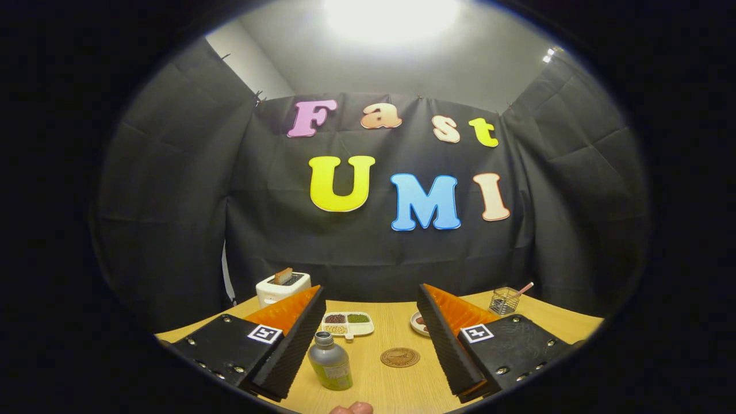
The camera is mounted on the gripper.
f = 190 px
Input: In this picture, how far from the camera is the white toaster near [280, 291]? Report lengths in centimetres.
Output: 41.3
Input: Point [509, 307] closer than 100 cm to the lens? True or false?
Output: True.
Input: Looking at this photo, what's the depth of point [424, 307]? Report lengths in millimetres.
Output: 127
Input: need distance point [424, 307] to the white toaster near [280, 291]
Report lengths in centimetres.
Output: 43.0
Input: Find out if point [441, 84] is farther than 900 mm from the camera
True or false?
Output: True.
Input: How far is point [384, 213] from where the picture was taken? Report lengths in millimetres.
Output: 836
